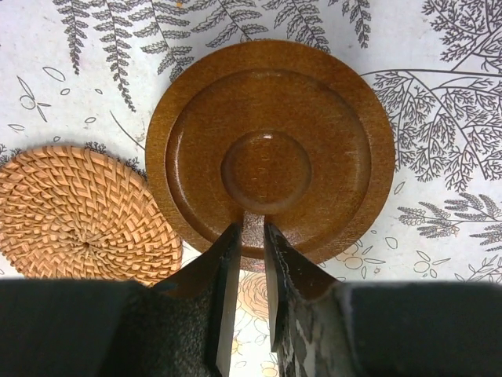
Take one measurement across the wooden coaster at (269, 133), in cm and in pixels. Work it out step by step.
Real span ≈ 10.8 cm
Edges: (146, 168), (392, 139)
Apparent span = √((392 − 146)² + (168 − 139)²) = 248 px
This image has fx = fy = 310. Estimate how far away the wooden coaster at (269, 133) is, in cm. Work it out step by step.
Distance = focal length × real span / apparent span = 310 × 10.8 / 248 = 13.5 cm
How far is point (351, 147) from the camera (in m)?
0.13
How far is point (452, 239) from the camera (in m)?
0.16
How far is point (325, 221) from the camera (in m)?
0.15
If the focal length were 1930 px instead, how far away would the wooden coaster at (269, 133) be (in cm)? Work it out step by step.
Distance = focal length × real span / apparent span = 1930 × 10.8 / 248 = 84.0 cm
